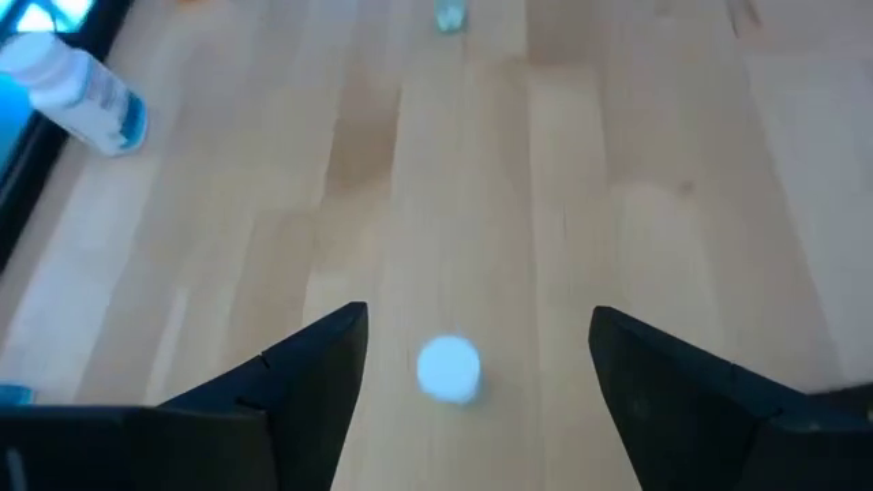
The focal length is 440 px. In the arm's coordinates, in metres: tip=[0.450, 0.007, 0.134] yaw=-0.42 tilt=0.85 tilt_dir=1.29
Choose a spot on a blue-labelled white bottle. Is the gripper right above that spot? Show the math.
Blue-labelled white bottle: pixel (83, 97)
Spot straight below the gripper: (502, 409)
Offset right in the picture: about -0.278 m
Offset up in the picture: about 0.208 m
Picture right, in the arm's axes = (cos(yaw), sin(yaw)) = (cos(-0.42), sin(-0.42)) = (0.913, -0.408)
Picture up, in the arm's axes = (-sin(yaw), cos(yaw)) = (0.408, 0.913)
Move = offset right * picture right + offset up * picture up = -0.278 * (0.913, -0.408) + 0.208 * (0.408, 0.913) = (-0.169, 0.303) m
Goal = tip + move = (0.450, 0.007) + (-0.169, 0.303) = (0.281, 0.310) m
Length of the move = sqrt((-0.169)^2 + 0.303^2) = 0.347 m
Lined up (within 0.02 m)? 0.347 >= 0.02, so no
